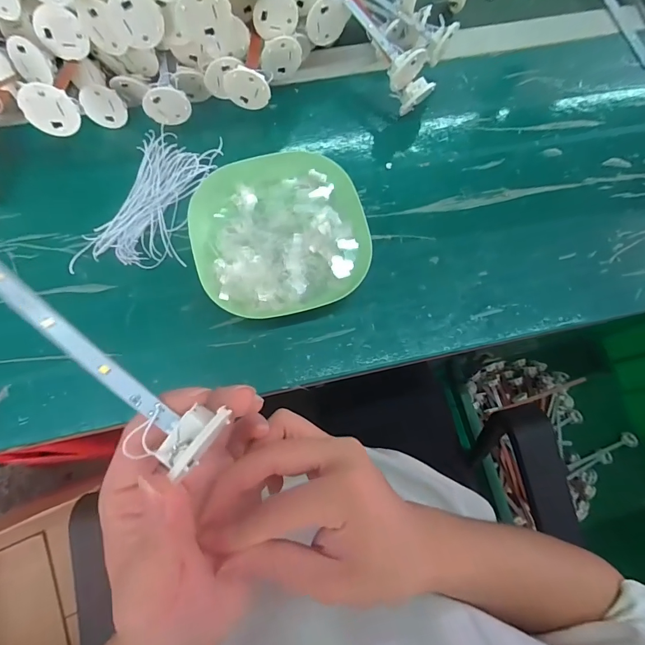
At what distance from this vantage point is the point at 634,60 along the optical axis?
1.372ft

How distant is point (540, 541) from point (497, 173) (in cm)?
32.1

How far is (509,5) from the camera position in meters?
0.454

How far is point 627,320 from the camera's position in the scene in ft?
3.199

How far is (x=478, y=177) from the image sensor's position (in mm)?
368

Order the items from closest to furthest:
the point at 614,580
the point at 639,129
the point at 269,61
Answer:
1. the point at 614,580
2. the point at 269,61
3. the point at 639,129

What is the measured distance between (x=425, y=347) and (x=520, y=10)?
1.423 ft

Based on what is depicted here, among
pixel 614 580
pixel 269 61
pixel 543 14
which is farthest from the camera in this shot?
pixel 543 14

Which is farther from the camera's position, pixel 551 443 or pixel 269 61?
pixel 551 443

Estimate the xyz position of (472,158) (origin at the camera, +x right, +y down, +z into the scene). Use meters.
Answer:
(0.146, -0.160, 0.373)

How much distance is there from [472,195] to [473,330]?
13.4cm

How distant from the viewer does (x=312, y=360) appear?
317mm

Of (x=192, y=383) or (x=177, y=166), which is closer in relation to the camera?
(x=192, y=383)

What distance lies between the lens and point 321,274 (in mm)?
328

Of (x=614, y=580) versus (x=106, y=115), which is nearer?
(x=614, y=580)

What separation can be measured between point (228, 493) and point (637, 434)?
1.263 meters

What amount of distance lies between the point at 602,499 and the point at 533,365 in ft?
1.821

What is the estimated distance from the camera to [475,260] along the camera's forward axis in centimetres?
34.5

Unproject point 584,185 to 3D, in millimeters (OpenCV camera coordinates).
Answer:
(252, -133, 369)

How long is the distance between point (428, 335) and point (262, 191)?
197 millimetres

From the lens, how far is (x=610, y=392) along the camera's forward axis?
3.516ft

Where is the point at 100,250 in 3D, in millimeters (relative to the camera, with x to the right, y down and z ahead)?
(-191, -62, 329)

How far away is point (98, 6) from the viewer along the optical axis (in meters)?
0.297
